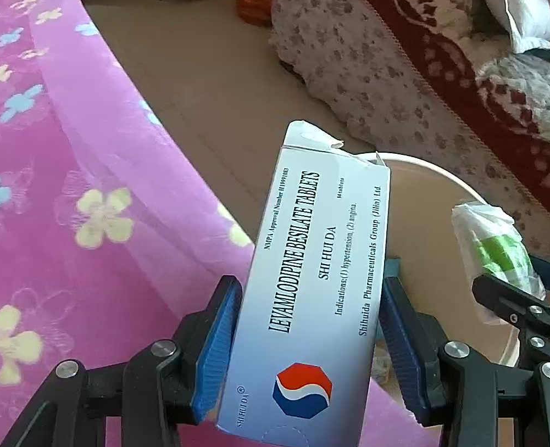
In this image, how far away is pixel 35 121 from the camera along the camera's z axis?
19.6cm

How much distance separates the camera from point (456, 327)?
372mm

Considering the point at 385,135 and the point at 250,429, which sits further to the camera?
the point at 385,135

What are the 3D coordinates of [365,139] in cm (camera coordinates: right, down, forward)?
(22.0, -20.6, 78.9)

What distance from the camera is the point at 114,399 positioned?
0.069m

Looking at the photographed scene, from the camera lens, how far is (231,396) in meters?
0.095

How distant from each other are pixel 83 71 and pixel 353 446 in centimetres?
30.0

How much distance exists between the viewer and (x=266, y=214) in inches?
4.67

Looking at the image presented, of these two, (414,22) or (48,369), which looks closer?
(48,369)

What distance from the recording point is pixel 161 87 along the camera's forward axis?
85.2cm

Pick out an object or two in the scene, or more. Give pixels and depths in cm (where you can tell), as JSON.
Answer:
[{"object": "pink flowered table cover", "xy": [12, 176]}, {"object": "trash bin", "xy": [430, 171], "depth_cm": 33.1}, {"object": "white tablet box", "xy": [309, 286], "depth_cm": 10.8}]

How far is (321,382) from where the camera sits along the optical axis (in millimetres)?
96

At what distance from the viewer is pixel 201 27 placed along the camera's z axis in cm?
101.8

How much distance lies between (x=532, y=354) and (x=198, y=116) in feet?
2.755

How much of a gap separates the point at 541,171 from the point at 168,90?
34.92 inches

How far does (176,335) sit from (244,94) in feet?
2.852

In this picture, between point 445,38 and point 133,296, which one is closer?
point 133,296

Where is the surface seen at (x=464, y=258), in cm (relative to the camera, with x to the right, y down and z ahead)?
(11.2, 2.2, 17.8)
